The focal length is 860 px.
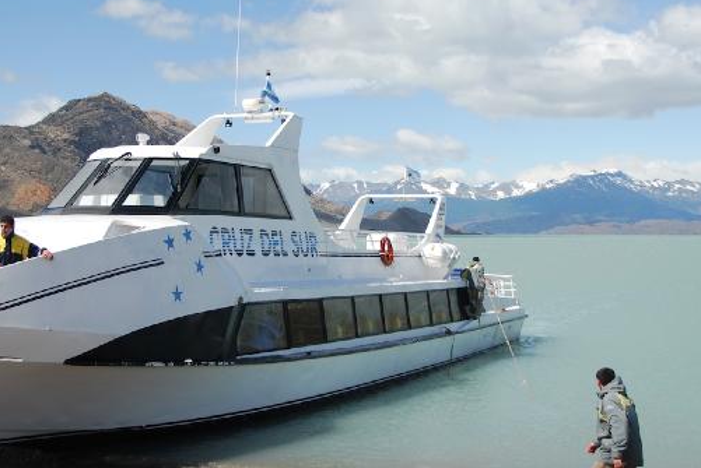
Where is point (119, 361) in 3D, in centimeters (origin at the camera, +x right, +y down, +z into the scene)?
(-300, 165, 1119)

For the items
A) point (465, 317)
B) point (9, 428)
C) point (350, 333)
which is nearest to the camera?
point (9, 428)

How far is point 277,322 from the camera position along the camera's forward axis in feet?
47.0

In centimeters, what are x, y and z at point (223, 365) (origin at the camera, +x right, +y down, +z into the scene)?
(-188, 194, 1276)

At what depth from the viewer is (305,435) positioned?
14.1 metres

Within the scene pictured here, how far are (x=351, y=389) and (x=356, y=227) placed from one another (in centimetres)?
756

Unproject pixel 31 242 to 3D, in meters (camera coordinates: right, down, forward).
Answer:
(-4.45, 0.12, 11.96)

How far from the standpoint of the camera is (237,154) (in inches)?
584

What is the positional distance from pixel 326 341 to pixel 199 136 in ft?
14.7

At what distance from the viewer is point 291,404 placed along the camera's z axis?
14.9 metres

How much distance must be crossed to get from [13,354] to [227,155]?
18.1ft

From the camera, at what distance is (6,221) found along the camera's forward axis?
1081 cm

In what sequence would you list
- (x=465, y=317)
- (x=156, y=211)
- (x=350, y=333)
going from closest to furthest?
(x=156, y=211) < (x=350, y=333) < (x=465, y=317)

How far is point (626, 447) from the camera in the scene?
29.8 ft

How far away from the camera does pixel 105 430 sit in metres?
11.8

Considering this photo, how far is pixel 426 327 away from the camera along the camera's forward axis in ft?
65.6

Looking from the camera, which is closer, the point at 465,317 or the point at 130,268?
the point at 130,268

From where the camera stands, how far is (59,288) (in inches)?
420

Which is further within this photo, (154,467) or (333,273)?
(333,273)

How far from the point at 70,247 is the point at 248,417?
14.6 feet

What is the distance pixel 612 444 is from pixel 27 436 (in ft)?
24.2

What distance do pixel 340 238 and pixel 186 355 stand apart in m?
7.81

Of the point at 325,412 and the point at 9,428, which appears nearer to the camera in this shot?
the point at 9,428
